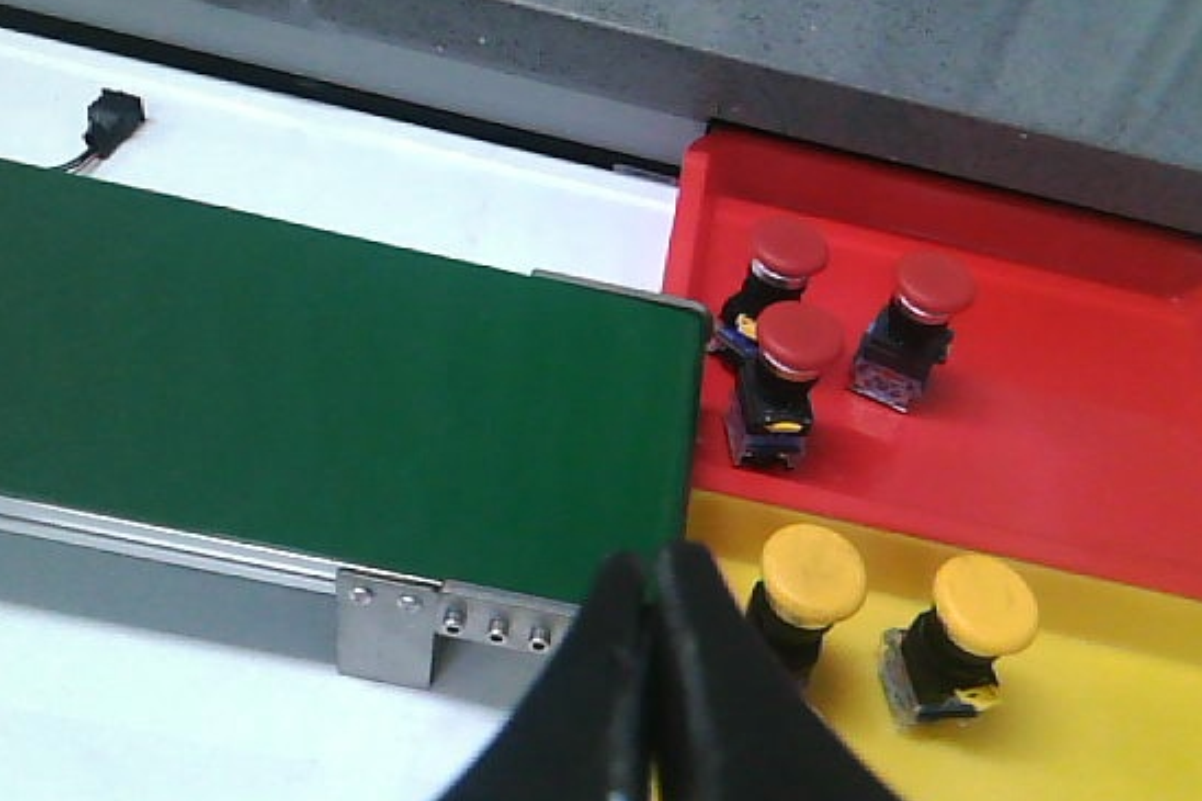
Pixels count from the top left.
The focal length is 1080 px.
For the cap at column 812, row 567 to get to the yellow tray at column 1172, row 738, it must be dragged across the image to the right.
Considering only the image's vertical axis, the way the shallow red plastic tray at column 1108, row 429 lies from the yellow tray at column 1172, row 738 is up.
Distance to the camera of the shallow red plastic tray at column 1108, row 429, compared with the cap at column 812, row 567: farther.
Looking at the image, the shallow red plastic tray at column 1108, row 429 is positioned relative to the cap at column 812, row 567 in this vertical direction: up.
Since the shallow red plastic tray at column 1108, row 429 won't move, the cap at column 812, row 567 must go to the right in the image to meet it.
